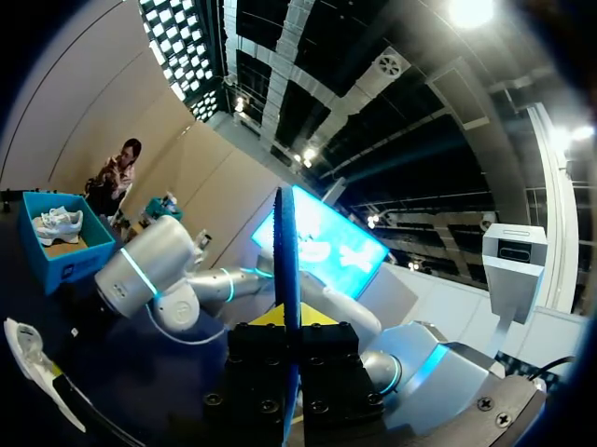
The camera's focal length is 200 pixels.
Please determine how far apart pixel x=254, y=253 and pixel x=260, y=154 are. [feet] Answer in JSON.

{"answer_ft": 23.6}

Please determine how far apart pixel x=378, y=296 and pixel x=283, y=122 are. [feet] Answer in JSON.

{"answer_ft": 21.8}

Please determine how far apart pixel x=392, y=274 and pixel x=432, y=215 are. [feet] Answer in JSON.

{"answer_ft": 14.7}

